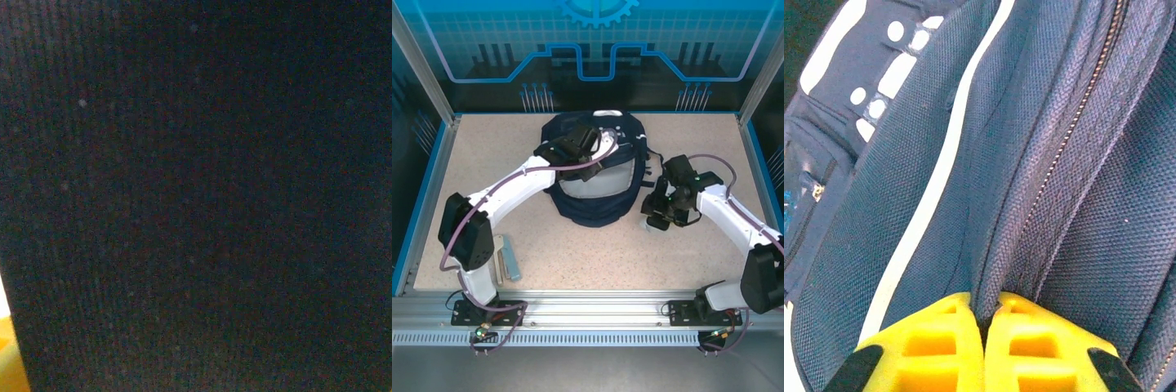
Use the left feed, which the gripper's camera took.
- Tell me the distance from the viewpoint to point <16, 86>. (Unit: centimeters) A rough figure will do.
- approximately 5 centimeters
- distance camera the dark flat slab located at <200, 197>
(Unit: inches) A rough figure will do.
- approximately 2 inches
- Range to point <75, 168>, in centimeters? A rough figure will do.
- approximately 5 centimeters
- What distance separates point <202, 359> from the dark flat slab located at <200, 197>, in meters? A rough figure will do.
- approximately 0.03 meters
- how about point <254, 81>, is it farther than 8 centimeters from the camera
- no
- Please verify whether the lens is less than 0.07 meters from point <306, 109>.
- yes
